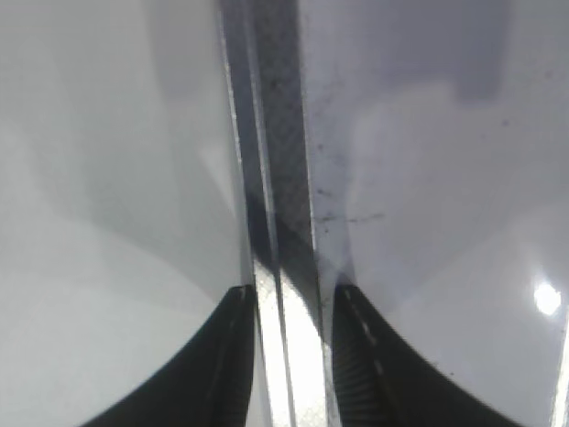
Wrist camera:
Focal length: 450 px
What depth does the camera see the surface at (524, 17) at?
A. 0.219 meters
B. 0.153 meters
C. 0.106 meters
C
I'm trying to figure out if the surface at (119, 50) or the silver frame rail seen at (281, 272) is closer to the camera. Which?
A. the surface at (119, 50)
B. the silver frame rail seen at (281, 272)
A
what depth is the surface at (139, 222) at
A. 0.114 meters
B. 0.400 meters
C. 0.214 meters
A
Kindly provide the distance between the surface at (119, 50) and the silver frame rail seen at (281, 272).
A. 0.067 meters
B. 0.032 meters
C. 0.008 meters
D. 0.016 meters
A
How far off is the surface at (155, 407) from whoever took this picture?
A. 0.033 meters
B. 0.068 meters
B
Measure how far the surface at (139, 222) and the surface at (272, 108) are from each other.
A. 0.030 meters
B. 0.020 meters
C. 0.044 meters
C
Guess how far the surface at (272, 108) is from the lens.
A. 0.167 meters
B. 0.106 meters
B
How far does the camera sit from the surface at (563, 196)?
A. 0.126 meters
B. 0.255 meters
A
